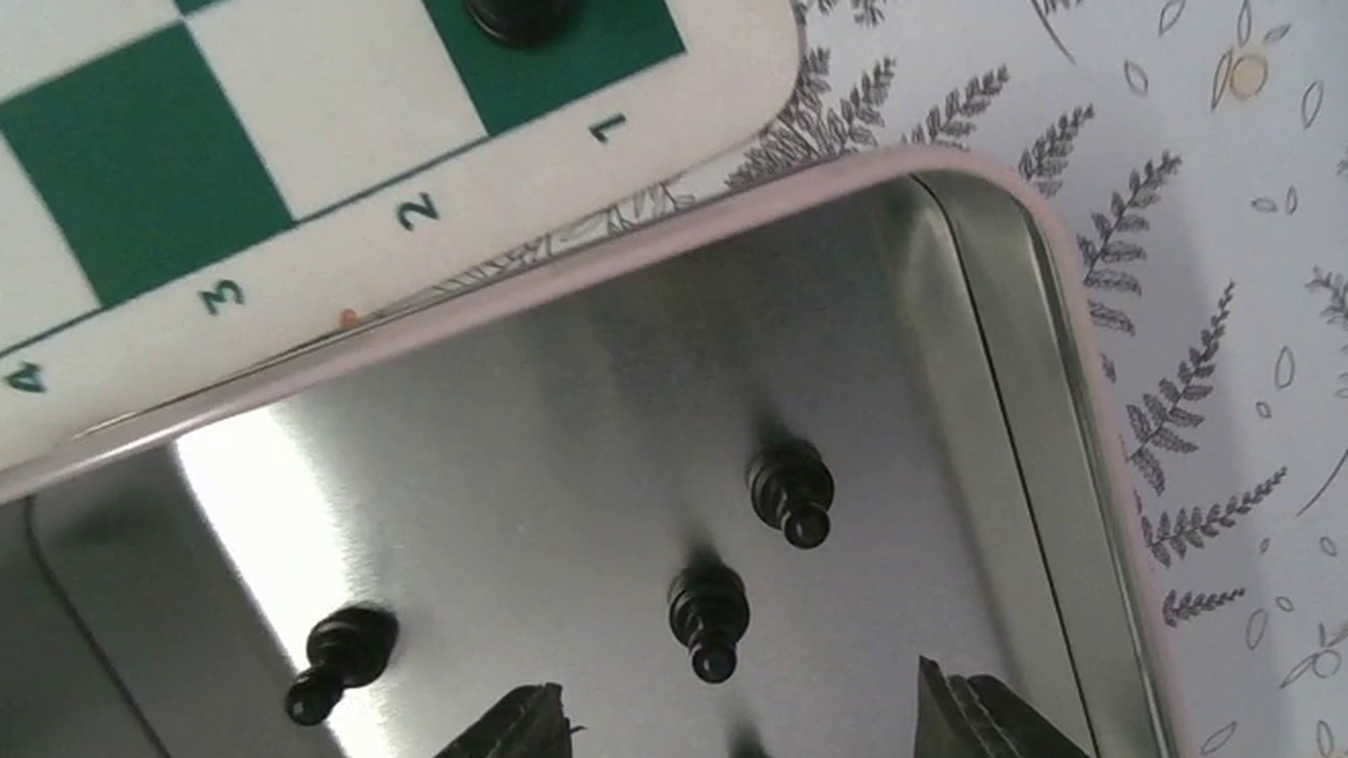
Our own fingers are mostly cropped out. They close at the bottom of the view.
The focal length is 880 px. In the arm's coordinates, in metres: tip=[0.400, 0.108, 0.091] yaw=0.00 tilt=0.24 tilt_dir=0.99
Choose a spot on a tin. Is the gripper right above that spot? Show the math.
Tin: pixel (1040, 493)
Going straight down, the gripper lands at: (714, 498)
Error right in the picture ≈ 0.064 m
Error up in the picture ≈ -0.001 m
Picture right, in the arm's axes = (cos(yaw), sin(yaw)) = (cos(0.00), sin(0.00)) = (1.000, 0.000)
Picture up, in the arm's axes = (-sin(yaw), cos(yaw)) = (0.000, 1.000)
Move = error right × picture right + error up × picture up = 0.064 × (1.000, 0.000) + (-0.001) × (0.000, 1.000) = (0.064, -0.001) m
Target = tip + move = (0.400, 0.108) + (0.064, -0.001) = (0.464, 0.107) m
Length of the move = √(0.064² + (-0.001)²) = 0.064 m
Lined up (within 0.02 m)? 0.064 ≥ 0.02, so no
